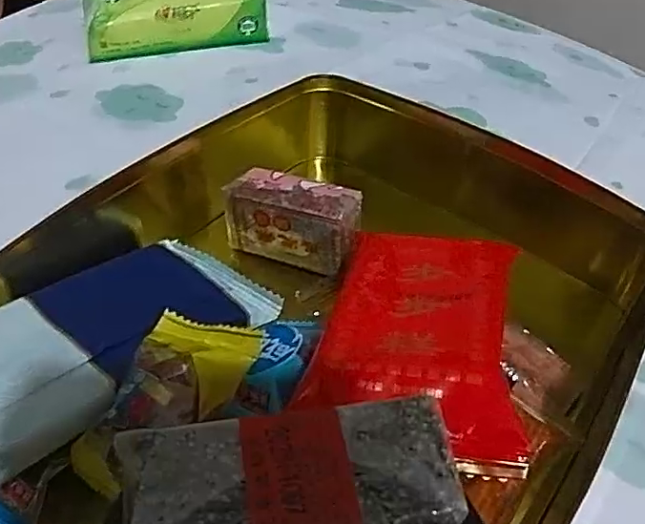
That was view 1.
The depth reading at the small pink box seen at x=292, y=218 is 22 centimetres.
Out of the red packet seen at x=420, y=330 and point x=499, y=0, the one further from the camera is point x=499, y=0.
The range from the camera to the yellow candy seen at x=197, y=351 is 16 centimetres.
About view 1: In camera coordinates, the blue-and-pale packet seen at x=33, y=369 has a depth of 15 centimetres.
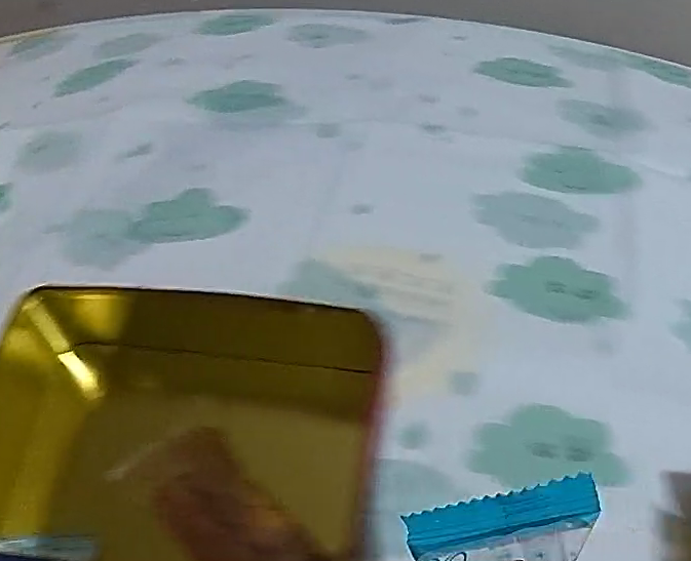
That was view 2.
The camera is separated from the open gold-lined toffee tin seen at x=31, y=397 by 28 centimetres.
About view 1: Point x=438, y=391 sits 14 centimetres from the camera.
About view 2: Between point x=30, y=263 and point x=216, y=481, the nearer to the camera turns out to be point x=216, y=481.
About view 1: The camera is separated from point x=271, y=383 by 16 centimetres.
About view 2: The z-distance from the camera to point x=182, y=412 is 28 centimetres.
